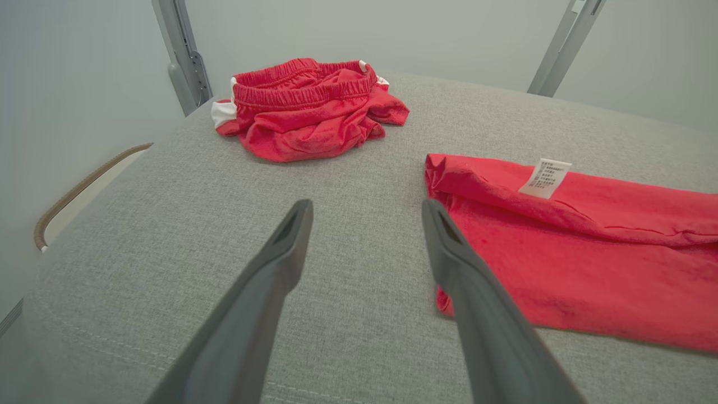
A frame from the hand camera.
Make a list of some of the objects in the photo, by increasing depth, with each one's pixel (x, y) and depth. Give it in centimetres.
folded red shirt: [602, 256]; 20.7 cm
folded red shirt: [303, 109]; 26.6 cm

